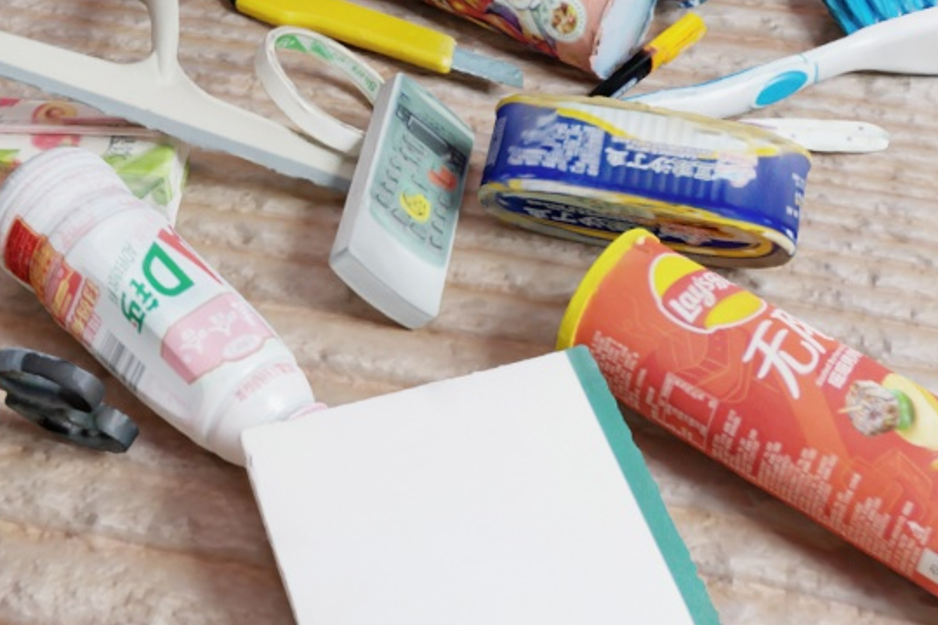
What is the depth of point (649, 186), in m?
0.716
